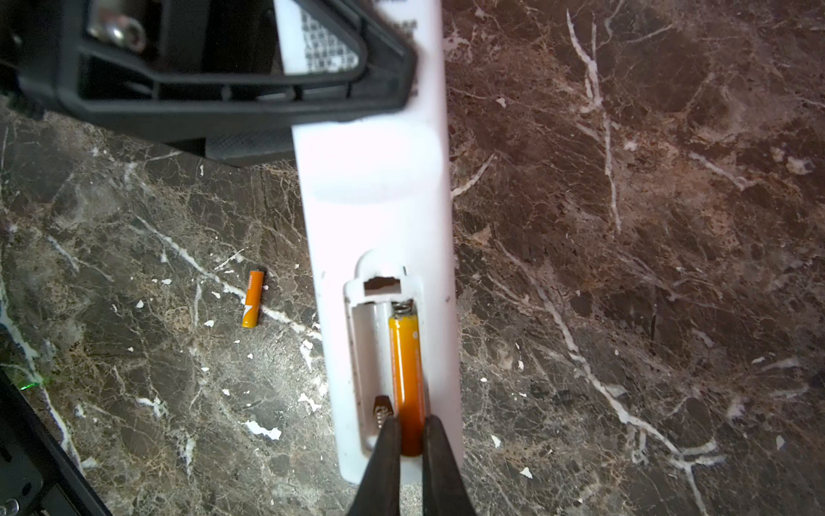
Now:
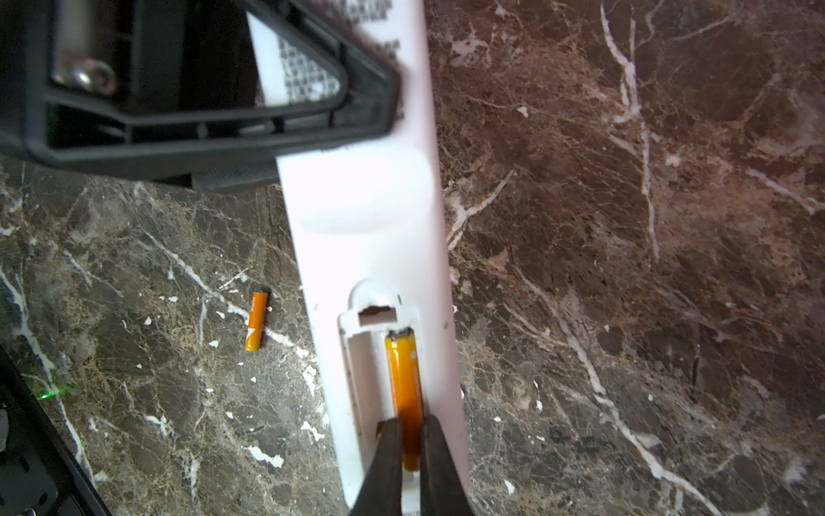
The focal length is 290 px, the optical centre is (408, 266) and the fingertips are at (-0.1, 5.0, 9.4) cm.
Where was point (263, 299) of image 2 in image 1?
[259, 277]
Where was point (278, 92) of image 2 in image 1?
[298, 63]
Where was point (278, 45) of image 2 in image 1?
[301, 18]
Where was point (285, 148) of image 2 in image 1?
[303, 117]
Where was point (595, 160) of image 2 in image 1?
[565, 145]
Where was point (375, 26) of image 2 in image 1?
[395, 6]
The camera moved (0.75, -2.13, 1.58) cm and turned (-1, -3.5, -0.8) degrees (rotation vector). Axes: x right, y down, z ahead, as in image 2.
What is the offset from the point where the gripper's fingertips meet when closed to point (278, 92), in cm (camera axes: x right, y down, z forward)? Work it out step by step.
In image 1: (298, 63)
Lens distortion: small
Corrected for the turn = (298, 63) rotated by (1, 3.5, 0.8) degrees = (319, 58)
Parallax in x = 319 - 278 = 41 px
Pixels from centre = 319 - 408 = -89 px
Depth = (focal length * move right - pixels from centre * move ahead) / parallax = (290 * 0.75 - (-89) * 1.58) / 41 = (217.5 - (-140.62)) / 41 = 358.12 / 41 = 8.7 cm
Right of the camera ≈ -4.0 cm
Down from the camera ≈ -4.9 cm
Offset = (right, down, depth) - fingertips = (-4.0, -4.9, 8.7) - (-0.1, 5.0, 9.4) = (-3.9, -9.9, -0.7) cm
Would closing now pinch that exact spot? no
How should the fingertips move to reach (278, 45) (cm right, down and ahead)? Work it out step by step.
In image 1: (301, 18)
Lens distortion: small
Corrected for the turn = (301, 18) rotated by (1, 3.5, 0.8) degrees = (323, 13)
Parallax in x = 323 - 278 = 45 px
Pixels from centre = 323 - 408 = -85 px
Depth = (focal length * move right - pixels from centre * move ahead) / parallax = (290 * 0.75 - (-85) * 1.58) / 45 = (217.5 - (-134.3)) / 45 = 351.8 / 45 = 7.8 cm
Right of the camera ≈ -3.5 cm
Down from the camera ≈ -5.6 cm
Offset = (right, down, depth) - fingertips = (-3.5, -5.6, 7.8) - (-0.1, 5.0, 9.4) = (-3.4, -10.6, -1.6) cm
Would closing now pinch that exact spot? no
